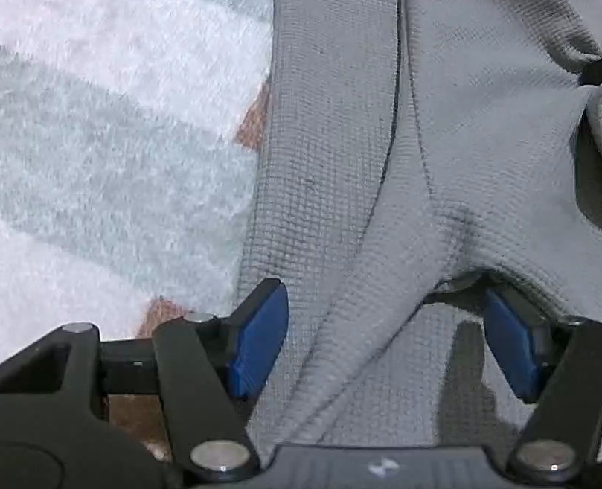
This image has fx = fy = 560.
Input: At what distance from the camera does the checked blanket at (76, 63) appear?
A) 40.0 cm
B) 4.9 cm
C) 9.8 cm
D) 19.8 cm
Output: D) 19.8 cm
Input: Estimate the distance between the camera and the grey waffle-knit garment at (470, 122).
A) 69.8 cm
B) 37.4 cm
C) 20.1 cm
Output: C) 20.1 cm
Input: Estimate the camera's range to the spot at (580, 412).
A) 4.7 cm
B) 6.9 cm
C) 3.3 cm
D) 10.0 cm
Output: B) 6.9 cm
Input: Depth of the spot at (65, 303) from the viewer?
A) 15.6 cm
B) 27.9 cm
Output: A) 15.6 cm
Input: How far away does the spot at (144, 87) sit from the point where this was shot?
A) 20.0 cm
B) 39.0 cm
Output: A) 20.0 cm
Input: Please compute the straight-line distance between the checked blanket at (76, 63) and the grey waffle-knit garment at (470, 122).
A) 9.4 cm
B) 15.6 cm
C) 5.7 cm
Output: B) 15.6 cm
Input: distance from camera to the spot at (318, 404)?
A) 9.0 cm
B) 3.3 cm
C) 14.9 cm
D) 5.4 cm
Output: C) 14.9 cm
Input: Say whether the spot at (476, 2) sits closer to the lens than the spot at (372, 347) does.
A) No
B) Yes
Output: A) No
